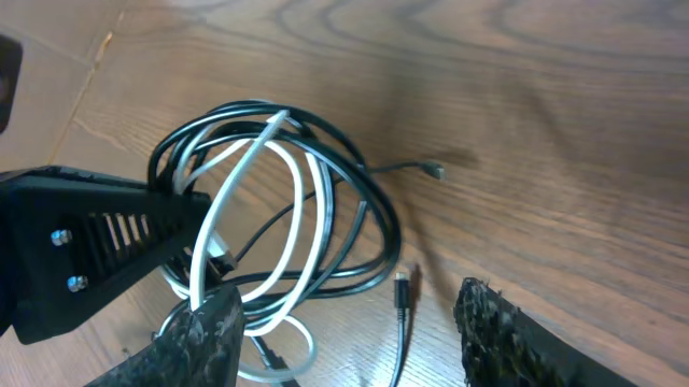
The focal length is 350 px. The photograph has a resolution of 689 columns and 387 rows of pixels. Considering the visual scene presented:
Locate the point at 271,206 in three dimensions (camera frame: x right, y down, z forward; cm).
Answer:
(-7.5, 1.6, 37.7)

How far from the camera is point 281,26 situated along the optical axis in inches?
17.95

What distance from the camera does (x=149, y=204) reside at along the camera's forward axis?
0.516ft

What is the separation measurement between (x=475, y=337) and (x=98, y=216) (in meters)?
0.149

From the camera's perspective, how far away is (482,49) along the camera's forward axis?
301 millimetres

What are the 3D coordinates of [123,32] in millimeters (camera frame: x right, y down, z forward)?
(-460, -336, 730)

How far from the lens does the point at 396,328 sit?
0.902ft

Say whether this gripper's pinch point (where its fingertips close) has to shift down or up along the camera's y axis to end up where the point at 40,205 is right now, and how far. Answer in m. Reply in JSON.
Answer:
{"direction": "up", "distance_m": 0.030}

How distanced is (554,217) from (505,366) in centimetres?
19.7

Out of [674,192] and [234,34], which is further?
[234,34]

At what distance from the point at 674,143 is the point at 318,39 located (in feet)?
1.119

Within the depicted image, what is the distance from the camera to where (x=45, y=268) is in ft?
0.435

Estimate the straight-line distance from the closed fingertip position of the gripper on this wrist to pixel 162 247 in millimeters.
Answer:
108

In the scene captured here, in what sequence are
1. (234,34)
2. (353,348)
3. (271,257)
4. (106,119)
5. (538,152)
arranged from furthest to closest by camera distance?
(106,119), (234,34), (271,257), (353,348), (538,152)

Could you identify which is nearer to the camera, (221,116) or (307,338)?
(221,116)

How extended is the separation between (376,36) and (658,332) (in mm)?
331

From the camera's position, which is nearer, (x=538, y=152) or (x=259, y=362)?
(x=538, y=152)

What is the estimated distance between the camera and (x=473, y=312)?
0.307ft

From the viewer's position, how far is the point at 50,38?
696 millimetres

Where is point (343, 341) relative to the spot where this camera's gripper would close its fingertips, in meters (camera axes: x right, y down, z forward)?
(0.002, 0.091, 0.199)

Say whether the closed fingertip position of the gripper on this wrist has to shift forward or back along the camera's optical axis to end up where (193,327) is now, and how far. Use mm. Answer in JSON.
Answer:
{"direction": "back", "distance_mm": 19}

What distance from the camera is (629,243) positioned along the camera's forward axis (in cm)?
21.6

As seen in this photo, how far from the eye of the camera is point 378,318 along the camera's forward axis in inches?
11.20

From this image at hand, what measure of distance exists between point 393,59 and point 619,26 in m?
0.179

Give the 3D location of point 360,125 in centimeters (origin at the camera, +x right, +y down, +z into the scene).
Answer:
(1.9, -6.6, 34.6)

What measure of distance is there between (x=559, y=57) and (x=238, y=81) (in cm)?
37.1

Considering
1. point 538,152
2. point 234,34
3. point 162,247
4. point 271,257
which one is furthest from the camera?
point 234,34
